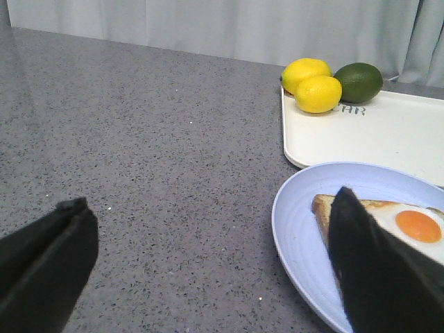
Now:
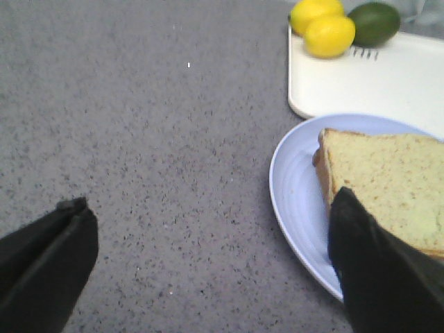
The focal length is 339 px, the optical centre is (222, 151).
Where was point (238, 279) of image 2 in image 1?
[243, 325]
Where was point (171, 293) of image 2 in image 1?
out of view
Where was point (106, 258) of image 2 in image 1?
[113, 305]
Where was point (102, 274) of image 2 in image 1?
[109, 321]
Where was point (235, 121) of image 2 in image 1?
[235, 171]
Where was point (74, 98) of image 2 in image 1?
[85, 154]
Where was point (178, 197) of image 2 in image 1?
[183, 244]
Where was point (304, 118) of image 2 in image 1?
[301, 168]
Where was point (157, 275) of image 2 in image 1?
[164, 322]
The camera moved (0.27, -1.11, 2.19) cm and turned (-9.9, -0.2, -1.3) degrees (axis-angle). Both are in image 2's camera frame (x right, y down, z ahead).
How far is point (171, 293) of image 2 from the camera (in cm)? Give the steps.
Match in image 1: out of view, so can't triangulate
Depth ≈ 24.6 cm
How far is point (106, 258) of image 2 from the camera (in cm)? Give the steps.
Match in image 1: (113, 305)
Lens distortion: small
Corrected for the turn = (113, 305) rotated by (9.9, 0.2, 1.3) degrees = (118, 236)
Disparity in y = 236 - 258 = -22 px
Pixels from centre = 236 - 151 = 85 px
Depth = (focal length × move down - pixels from centre × move ahead) / disparity = (339 × (-1.11) - 85 × 2.19) / (-22) = (-376.29 - 186.15) / (-22) = -562.44 / (-22) = 25.6 cm
